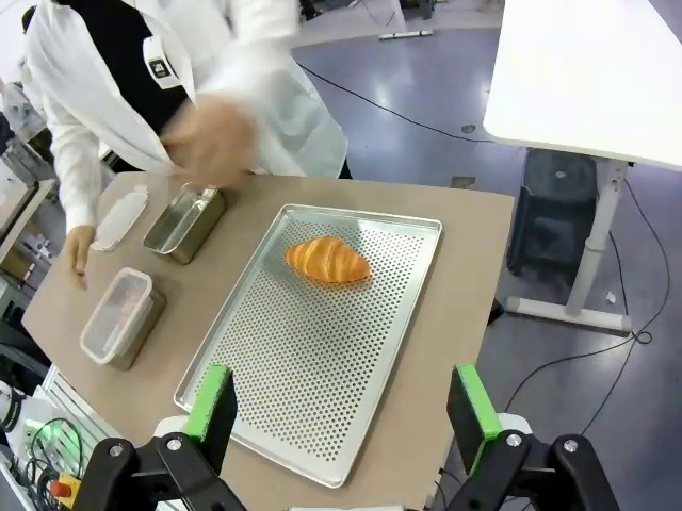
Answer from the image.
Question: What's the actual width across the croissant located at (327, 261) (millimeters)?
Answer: 72 mm

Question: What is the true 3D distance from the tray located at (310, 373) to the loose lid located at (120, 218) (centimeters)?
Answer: 74.6 cm

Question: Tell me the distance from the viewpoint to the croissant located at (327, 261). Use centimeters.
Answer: 56.3 cm

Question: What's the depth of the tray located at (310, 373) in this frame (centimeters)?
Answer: 51.5 cm

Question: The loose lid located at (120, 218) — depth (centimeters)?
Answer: 92.8 cm

